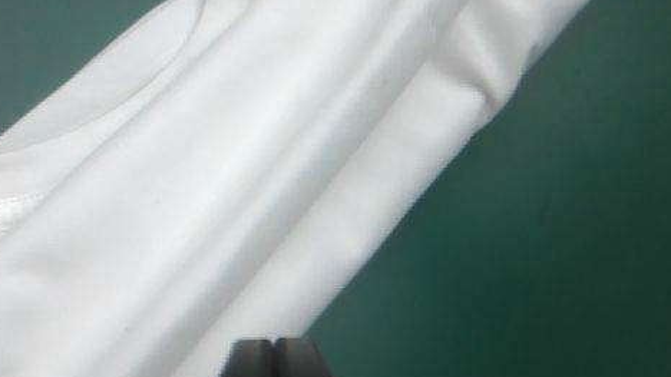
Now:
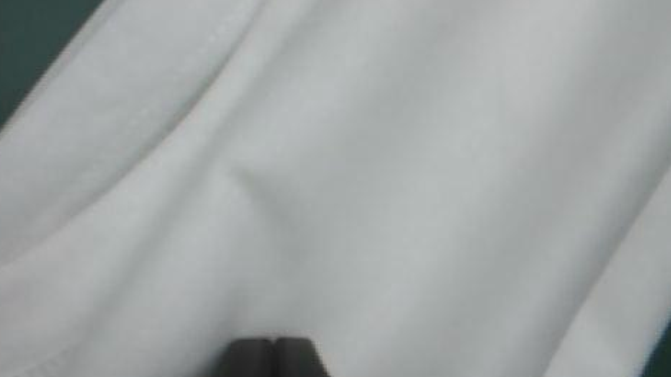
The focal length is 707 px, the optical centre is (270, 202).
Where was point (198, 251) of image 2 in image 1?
[139, 149]
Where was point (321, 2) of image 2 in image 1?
[212, 49]
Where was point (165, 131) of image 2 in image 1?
[131, 97]
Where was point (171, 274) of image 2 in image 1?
[125, 158]
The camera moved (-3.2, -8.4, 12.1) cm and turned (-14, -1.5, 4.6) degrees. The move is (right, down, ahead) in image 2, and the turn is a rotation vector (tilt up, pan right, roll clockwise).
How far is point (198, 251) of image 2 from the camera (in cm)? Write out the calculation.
Match in image 1: (139, 149)
Lens distortion: small
With the camera's turn undone = (139, 149) rotated by (14, 1.5, -4.6) degrees = (141, -20)
Disparity in y = -20 - 251 = -271 px
Pixels from centre = -20 - 202 = -222 px
Depth = (focal length × move down - pixels from centre × move ahead) / disparity = (707 × (-8.4) - (-222) × 12.1) / (-271) = (-5938.8 - (-2686.2)) / (-271) = -3252.6 / (-271) = 12.0 cm
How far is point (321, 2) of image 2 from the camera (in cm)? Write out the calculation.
Match in image 1: (212, 49)
Lens distortion: small
With the camera's turn undone = (212, 49) rotated by (14, 1.5, -4.6) degrees = (206, -140)
Disparity in y = -140 - 2 = -142 px
Pixels from centre = -140 - 202 = -342 px
Depth = (focal length × move down - pixels from centre × move ahead) / disparity = (707 × (-8.4) - (-342) × 12.1) / (-142) = (-5938.8 - (-4138.2)) / (-142) = -1800.6 / (-142) = 12.7 cm
